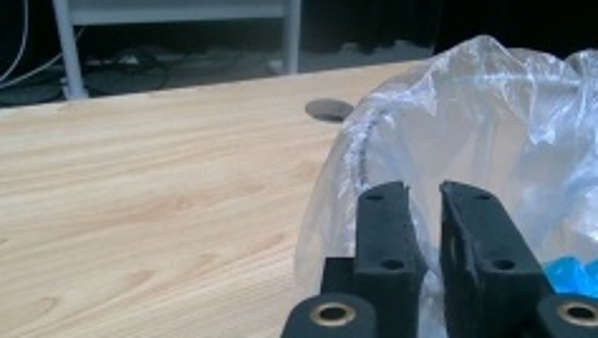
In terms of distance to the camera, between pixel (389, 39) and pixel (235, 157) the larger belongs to pixel (389, 39).
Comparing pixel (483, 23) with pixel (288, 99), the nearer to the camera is pixel (288, 99).
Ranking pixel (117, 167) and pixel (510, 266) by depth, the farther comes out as pixel (117, 167).
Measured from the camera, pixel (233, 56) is 220.4 cm away.
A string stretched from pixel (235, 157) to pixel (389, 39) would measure 220.7 cm.
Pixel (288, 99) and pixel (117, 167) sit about 18.1 cm from each other.
